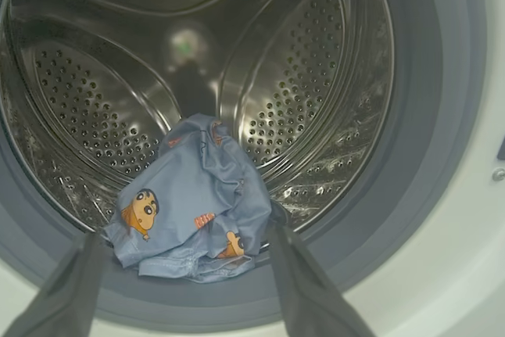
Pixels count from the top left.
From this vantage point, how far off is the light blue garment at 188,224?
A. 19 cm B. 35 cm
B. 35 cm

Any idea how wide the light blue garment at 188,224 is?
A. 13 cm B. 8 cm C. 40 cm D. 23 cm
A. 13 cm

